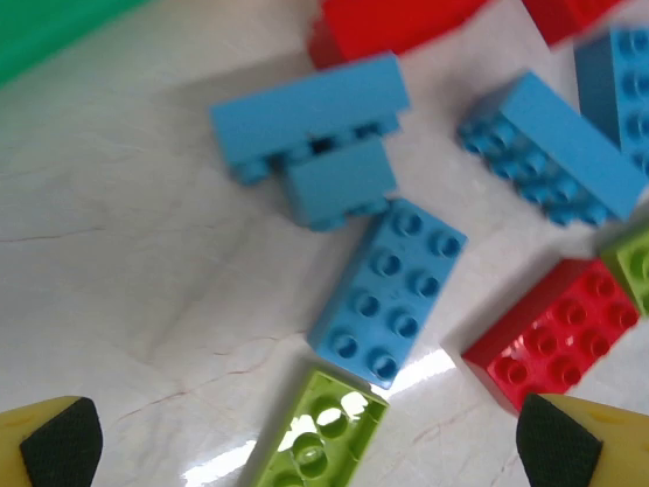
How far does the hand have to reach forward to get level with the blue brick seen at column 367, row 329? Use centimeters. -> 6.5 cm
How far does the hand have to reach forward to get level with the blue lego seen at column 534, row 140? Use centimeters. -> 9.0 cm
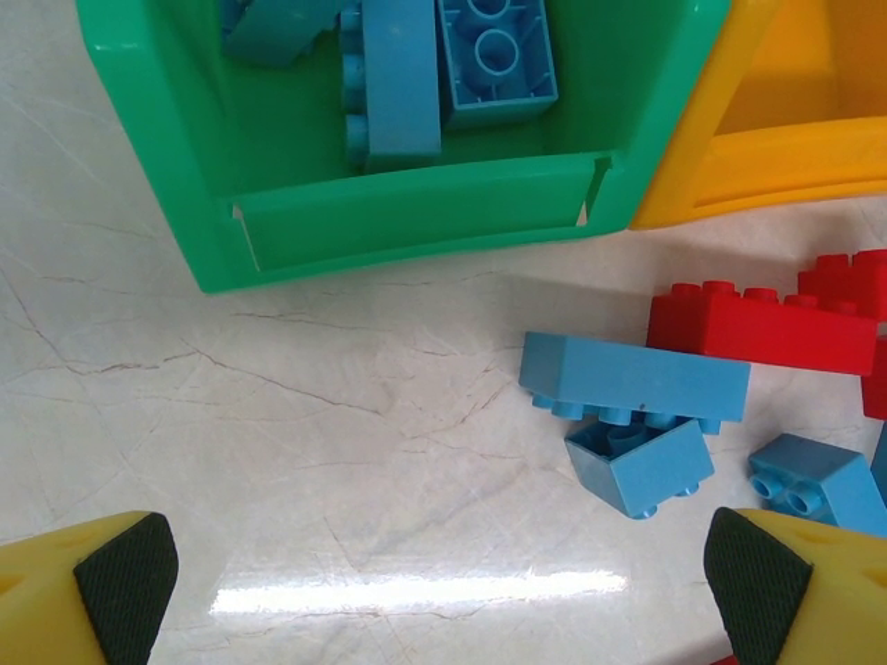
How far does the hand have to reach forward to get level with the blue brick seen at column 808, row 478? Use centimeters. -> 7.2 cm
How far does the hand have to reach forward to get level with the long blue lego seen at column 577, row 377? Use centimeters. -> 6.7 cm
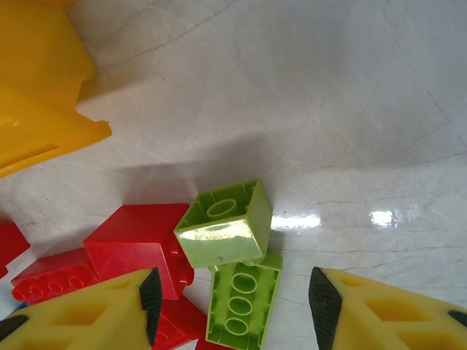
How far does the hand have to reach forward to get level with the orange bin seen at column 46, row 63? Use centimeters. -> 3.3 cm
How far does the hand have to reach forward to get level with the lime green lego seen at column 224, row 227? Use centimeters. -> 1.7 cm
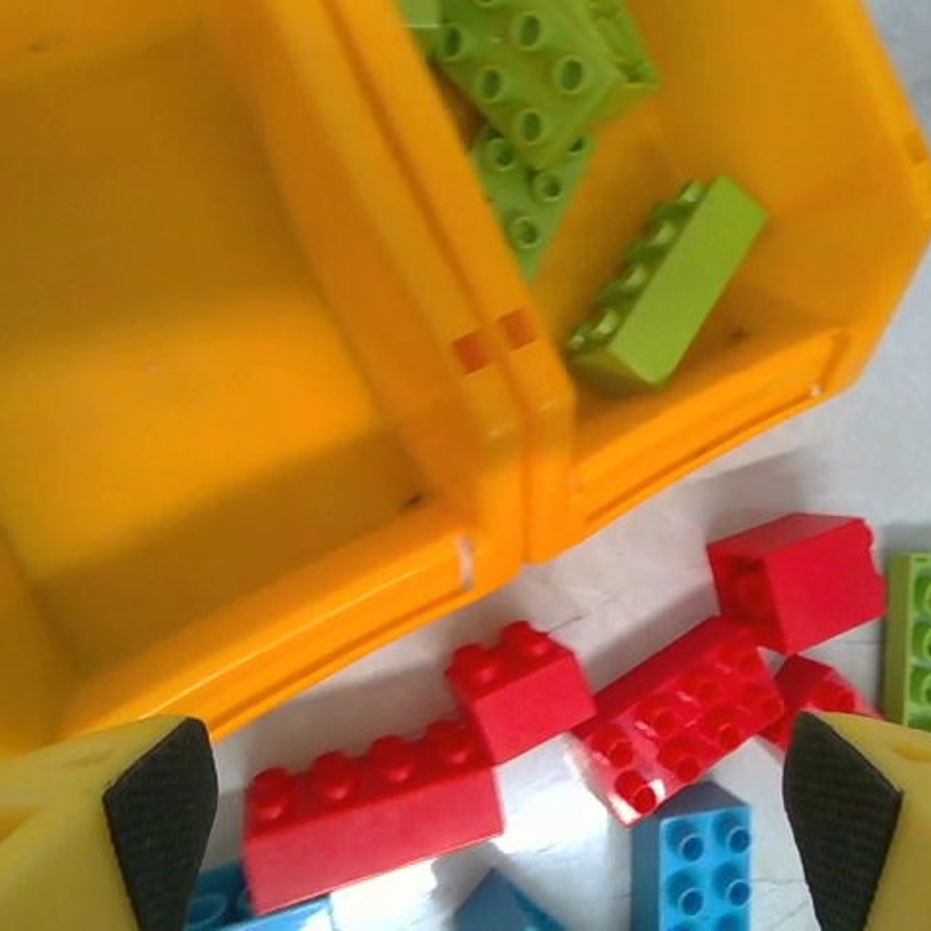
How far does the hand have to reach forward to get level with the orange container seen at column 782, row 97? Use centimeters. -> 15.1 cm
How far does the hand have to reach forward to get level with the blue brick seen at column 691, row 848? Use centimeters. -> 8.5 cm
